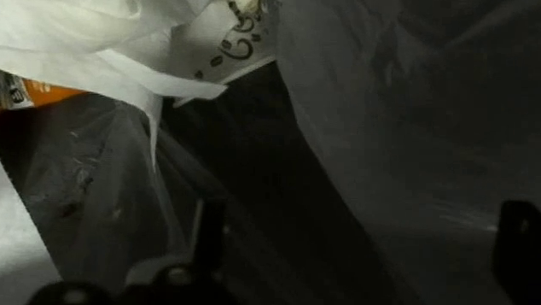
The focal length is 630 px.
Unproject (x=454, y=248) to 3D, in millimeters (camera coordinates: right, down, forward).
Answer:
(80, 42, 276)

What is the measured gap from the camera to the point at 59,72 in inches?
12.05

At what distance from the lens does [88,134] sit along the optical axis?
0.412m

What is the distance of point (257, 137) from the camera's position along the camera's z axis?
44.4cm

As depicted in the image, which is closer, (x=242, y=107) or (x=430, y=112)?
(x=430, y=112)

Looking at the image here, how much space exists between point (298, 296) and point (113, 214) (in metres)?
0.127

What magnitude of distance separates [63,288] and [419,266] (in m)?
0.217

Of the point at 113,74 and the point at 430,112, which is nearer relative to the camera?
the point at 430,112

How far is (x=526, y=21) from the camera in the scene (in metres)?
0.212

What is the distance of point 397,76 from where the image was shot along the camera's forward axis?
0.803 feet

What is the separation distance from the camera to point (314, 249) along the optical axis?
0.410 m

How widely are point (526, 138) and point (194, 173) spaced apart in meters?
0.235

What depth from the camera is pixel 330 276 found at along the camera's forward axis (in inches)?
15.78

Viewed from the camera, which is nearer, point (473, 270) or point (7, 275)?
point (473, 270)

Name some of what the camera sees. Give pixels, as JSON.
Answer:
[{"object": "clear bin liner", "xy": [462, 74]}]

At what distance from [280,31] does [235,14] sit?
0.203 feet

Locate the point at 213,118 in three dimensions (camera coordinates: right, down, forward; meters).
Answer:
(-0.041, -0.024, 0.448)

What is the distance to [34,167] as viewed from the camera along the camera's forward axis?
40.1 centimetres
